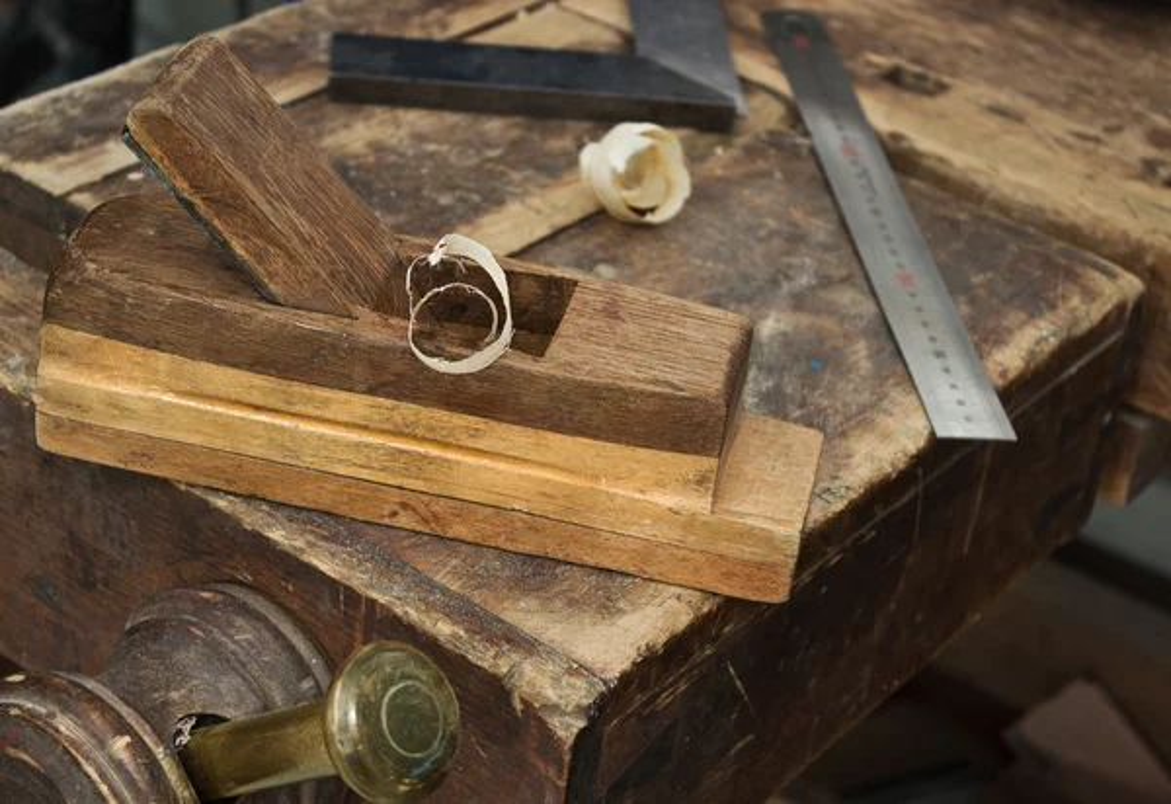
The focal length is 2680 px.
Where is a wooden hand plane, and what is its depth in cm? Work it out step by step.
Position in the image: (348, 389)
Edges: (67, 248), (799, 518)
Apparent span = sqrt((799 - 67)^2 + (518 - 248)^2) = 780 px
Real span ≈ 22.2 cm
Distance = focal length * real span / apparent span = 2680 * 22.2 / 780 = 76.3 cm
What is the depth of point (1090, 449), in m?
0.968
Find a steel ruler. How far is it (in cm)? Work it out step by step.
Position in the image: (888, 239)
Edges: (783, 12), (978, 438)
Apparent span = sqrt((978 - 783)^2 + (438 - 12)^2) = 469 px
Real span ≈ 16.3 cm
Distance = focal length * real span / apparent span = 2680 * 16.3 / 469 = 93.1 cm
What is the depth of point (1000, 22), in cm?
111.2
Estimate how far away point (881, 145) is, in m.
1.001
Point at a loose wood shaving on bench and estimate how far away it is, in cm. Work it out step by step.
Position in the image: (498, 280)
Edges: (457, 235), (471, 373)
Apparent span = sqrt((471 - 457)^2 + (373 - 235)^2) = 139 px
Real span ≈ 4.0 cm
Distance = focal length * real span / apparent span = 2680 * 4.0 / 139 = 77.1 cm
